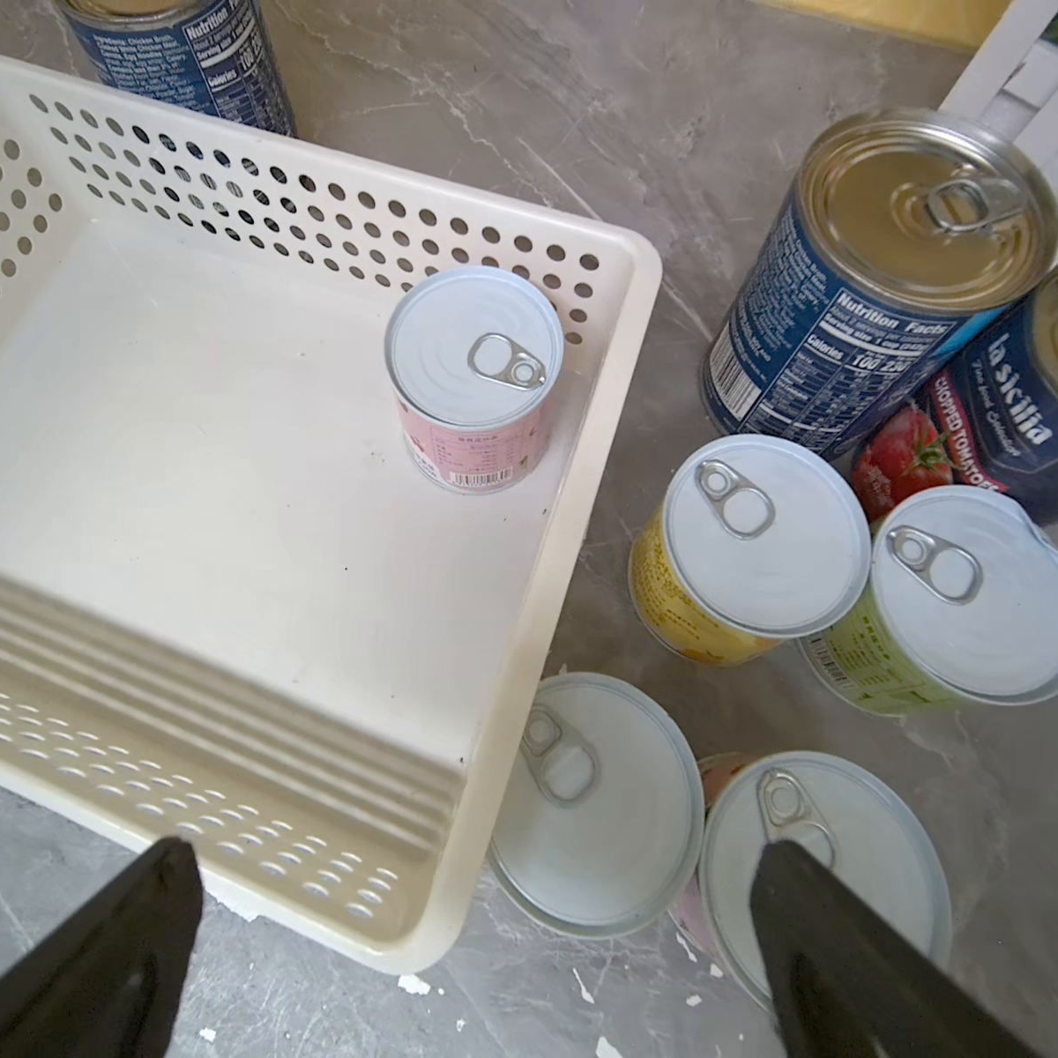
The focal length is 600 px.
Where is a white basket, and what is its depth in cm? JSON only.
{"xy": [91, 541], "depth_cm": 29.3}
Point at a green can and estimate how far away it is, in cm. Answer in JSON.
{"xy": [967, 626], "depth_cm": 21.1}
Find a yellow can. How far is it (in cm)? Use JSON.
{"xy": [749, 556], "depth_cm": 22.0}
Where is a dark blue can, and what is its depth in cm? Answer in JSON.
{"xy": [191, 56], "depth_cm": 26.7}
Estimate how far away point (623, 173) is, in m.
0.363
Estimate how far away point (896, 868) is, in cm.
18.8
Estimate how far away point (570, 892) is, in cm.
18.7
